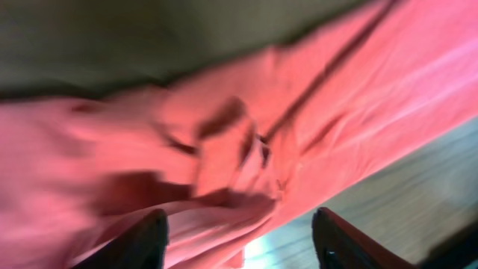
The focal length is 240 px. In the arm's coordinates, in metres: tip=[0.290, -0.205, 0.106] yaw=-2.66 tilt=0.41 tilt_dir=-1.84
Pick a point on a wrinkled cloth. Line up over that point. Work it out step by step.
Wrinkled cloth: at (208, 149)
Spot straight below the gripper: (201, 155)
Offset right in the image ~ 0.006 m
Offset up in the image ~ 0.005 m
Image right, in the arm's axes = (cos(yaw), sin(yaw)) = (cos(-2.66), sin(-2.66)) = (-0.886, -0.463)
Image up, in the arm's axes = (-sin(yaw), cos(yaw)) = (0.463, -0.886)
Move = offset right * image right + offset up * image up = 0.006 * (-0.886, -0.463) + 0.005 * (0.463, -0.886) = (-0.003, -0.007) m
Goal = tip + move = (0.290, -0.205) + (-0.003, -0.007) = (0.287, -0.212) m
Length of the move = sqrt((-0.003)**2 + (-0.007)**2) = 0.008 m
Lined up already (within 0.02 m)? 0.008 < 0.02, so yes
